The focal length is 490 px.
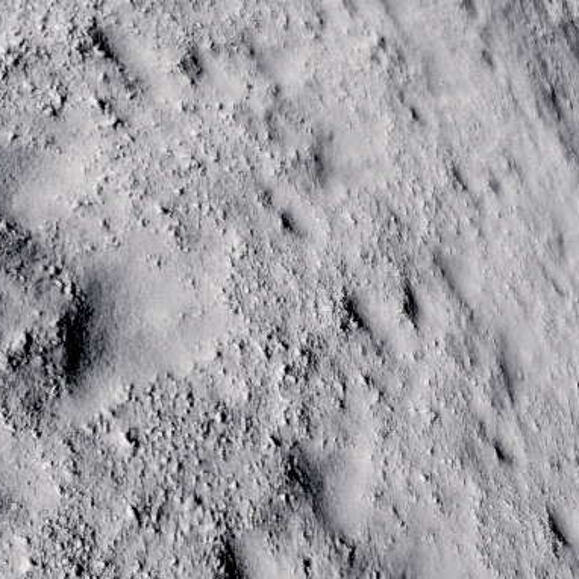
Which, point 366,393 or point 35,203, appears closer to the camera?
point 35,203

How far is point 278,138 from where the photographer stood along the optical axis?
6667 mm

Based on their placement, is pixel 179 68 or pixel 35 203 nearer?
pixel 35 203

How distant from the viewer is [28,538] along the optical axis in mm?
3306

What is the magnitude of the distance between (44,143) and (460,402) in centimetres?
553

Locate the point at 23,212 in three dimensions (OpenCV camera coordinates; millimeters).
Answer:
(-2297, -634, 4501)

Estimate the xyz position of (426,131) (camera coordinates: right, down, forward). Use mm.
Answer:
(2451, -2742, 8738)

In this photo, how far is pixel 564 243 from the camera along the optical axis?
387 inches

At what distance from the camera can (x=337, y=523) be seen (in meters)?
4.53

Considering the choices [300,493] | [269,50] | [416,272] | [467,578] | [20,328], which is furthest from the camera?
[269,50]

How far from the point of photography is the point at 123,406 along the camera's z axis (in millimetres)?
4080

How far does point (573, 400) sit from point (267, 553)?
6.16m

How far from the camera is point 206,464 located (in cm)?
418

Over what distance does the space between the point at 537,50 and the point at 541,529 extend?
12.8 metres

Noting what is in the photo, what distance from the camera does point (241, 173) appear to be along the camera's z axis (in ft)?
19.8

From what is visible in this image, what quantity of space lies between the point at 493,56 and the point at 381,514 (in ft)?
36.3

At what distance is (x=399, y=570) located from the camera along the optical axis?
4.61 m

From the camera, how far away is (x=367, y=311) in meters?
6.07

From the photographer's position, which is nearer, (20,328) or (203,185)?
(20,328)

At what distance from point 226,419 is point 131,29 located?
4701mm

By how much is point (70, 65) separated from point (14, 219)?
2.00 metres

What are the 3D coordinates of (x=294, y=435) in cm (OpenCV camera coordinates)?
(6, 149, 475)

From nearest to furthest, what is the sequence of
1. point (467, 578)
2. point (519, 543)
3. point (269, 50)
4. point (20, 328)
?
point (20, 328) → point (467, 578) → point (519, 543) → point (269, 50)
